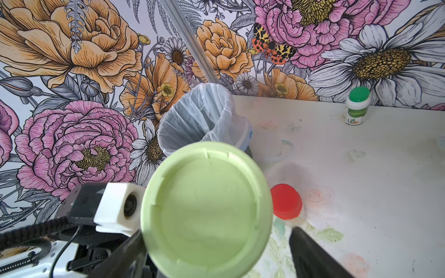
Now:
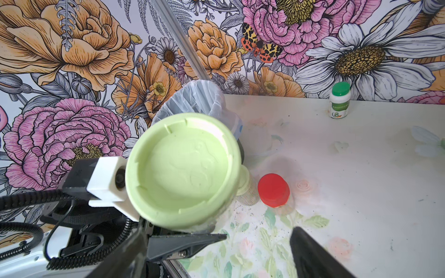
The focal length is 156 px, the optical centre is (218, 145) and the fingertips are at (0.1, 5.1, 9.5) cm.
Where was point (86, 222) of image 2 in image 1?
[93, 242]
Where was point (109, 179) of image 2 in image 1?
[118, 210]
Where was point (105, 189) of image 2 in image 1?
[113, 222]
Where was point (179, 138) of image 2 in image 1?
[199, 168]
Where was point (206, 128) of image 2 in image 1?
[228, 159]
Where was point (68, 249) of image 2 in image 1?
[75, 262]
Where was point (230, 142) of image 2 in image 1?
[259, 179]
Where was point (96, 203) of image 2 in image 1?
[103, 229]
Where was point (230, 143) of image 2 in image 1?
[259, 181]
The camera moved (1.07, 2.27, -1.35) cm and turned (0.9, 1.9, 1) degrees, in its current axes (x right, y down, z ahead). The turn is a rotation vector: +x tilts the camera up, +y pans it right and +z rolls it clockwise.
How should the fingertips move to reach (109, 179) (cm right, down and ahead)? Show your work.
Same point in image 1: (118, 210)
Lens distortion: small
With the camera's turn undone = (118, 210) rotated by (-0.9, -1.9, -1) degrees = (111, 216)
Parallax in y = 216 − 179 = 37 px
Pixels from centre = 216 − 145 = 71 px
Depth = (focal length × move down − pixels from centre × move ahead) / parallax = (156 × 2.27 − 71 × (-1.35)) / 37 = (354.12 − (-95.85)) / 37 = 449.97 / 37 = 12.2 cm
Right of the camera ≈ -8.5 cm
Down from the camera ≈ 2.5 cm
Offset = (right, down, depth) − fingertips = (-8.5, 2.5, 12.2) − (0.1, 5.1, 9.5) = (-8.6, -2.6, 2.7) cm
Between the fingers? no
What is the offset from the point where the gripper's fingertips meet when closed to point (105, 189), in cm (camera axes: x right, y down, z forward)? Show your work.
Same point in image 1: (113, 222)
Lens distortion: small
With the camera's turn undone = (113, 222) rotated by (-0.9, -1.9, -1) degrees = (106, 229)
Parallax in y = 229 − 189 = 40 px
Pixels from centre = 229 − 145 = 84 px
Depth = (focal length × move down − pixels from centre × move ahead) / parallax = (156 × 2.27 − 84 × (-1.35)) / 40 = (354.12 − (-113.4)) / 40 = 467.52 / 40 = 11.7 cm
Right of the camera ≈ -8.5 cm
Down from the camera ≈ 3.1 cm
Offset = (right, down, depth) − fingertips = (-8.5, 3.1, 11.7) − (0.1, 5.1, 9.5) = (-8.6, -2.0, 2.2) cm
Between the fingers? no
